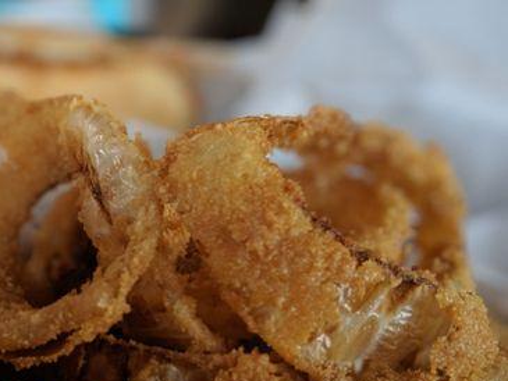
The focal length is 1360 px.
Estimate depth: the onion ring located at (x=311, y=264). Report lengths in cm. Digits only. 26.1
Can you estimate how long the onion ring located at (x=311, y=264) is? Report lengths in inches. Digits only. 2.8
